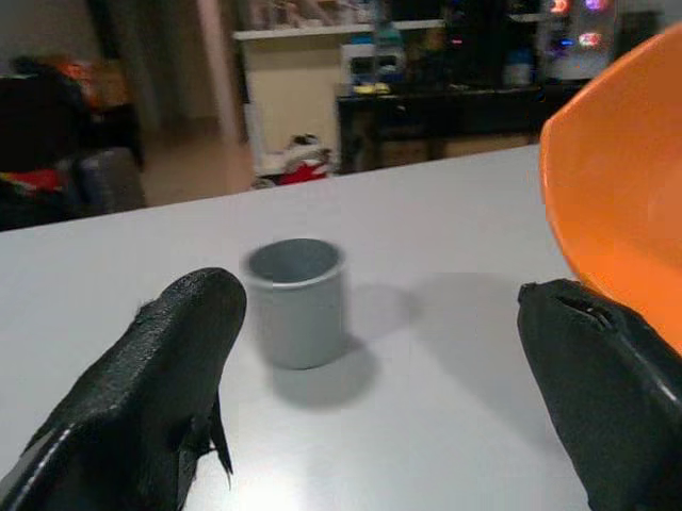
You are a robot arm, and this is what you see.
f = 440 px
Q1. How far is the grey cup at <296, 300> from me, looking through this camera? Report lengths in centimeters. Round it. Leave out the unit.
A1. 29

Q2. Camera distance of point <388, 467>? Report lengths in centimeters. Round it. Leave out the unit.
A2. 24

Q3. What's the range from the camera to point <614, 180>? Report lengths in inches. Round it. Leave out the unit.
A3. 8

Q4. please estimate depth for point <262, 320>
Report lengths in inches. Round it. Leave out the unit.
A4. 12

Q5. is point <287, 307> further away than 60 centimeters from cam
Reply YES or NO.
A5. NO.

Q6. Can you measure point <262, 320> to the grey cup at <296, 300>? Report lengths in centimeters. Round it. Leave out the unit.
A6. 4

